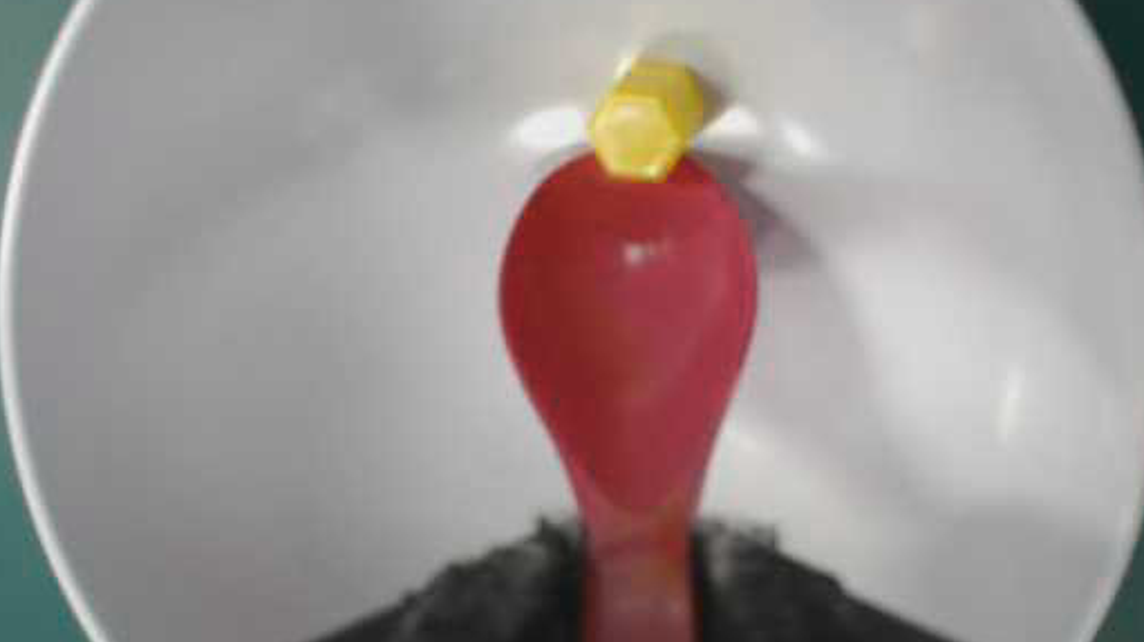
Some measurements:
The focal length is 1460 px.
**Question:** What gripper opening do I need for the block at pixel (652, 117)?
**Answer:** 1.3 centimeters

